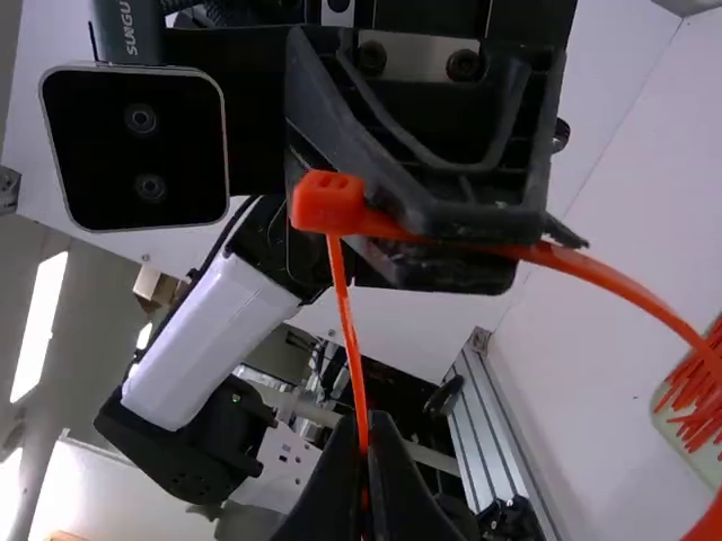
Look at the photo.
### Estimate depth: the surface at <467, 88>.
Around 0.098 m.

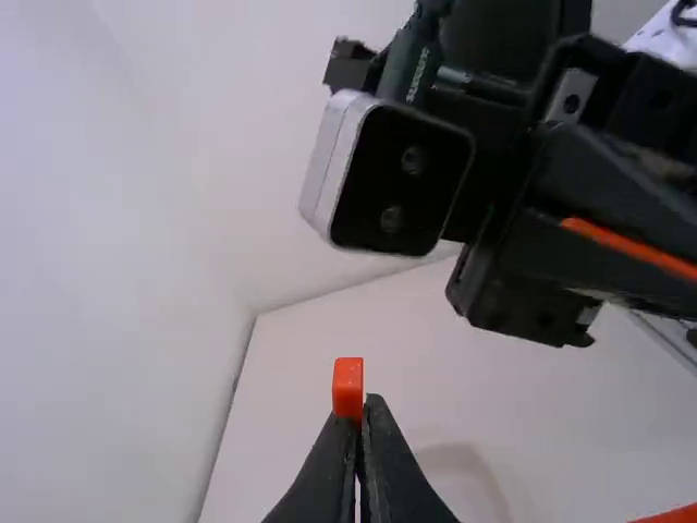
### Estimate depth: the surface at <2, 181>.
Around 0.470 m.

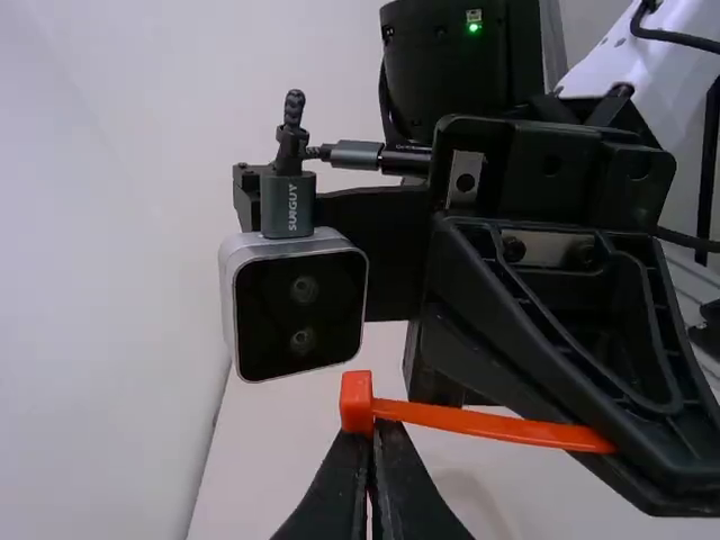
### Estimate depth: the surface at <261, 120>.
Around 0.800 m.

